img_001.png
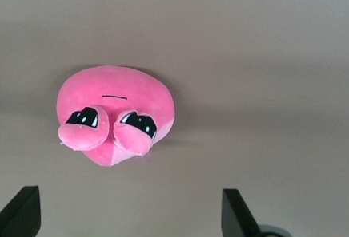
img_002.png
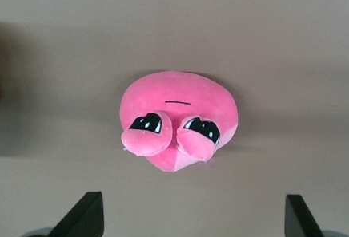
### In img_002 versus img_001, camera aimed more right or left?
left

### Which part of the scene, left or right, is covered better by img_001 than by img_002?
right

